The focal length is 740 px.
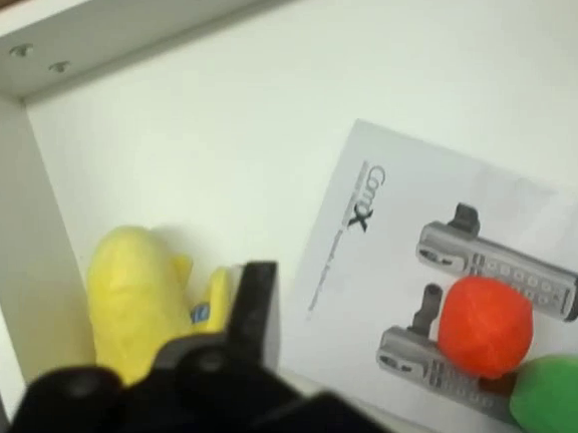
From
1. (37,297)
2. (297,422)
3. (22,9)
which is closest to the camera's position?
(297,422)

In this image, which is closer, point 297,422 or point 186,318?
point 297,422

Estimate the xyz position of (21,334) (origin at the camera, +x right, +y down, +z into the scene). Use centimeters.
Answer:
(-12.9, 5.7, 36.8)

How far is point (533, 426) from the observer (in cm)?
36.2

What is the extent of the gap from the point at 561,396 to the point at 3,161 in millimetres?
312

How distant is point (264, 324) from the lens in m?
0.131

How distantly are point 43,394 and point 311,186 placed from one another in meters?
0.323

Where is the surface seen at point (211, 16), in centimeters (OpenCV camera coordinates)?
(-4.4, -11.5, 42.2)

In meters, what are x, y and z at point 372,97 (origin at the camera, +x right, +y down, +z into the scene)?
(0.048, -0.069, 0.419)

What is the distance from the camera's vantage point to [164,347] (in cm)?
37.0

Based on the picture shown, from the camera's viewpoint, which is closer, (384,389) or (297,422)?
(297,422)

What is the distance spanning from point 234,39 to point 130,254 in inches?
5.53

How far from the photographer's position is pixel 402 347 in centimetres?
40.9

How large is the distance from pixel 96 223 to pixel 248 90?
0.120 m

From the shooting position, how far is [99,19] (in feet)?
1.227

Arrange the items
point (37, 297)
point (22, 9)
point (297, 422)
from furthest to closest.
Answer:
point (37, 297), point (22, 9), point (297, 422)

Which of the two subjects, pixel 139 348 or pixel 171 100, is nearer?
pixel 139 348

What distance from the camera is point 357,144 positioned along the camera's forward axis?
1.373ft

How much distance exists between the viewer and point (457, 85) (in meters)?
0.410

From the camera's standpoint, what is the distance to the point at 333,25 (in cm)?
42.3

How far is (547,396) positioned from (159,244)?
8.49 inches

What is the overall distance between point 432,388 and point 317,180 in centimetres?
13.3

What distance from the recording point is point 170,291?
39.2 cm
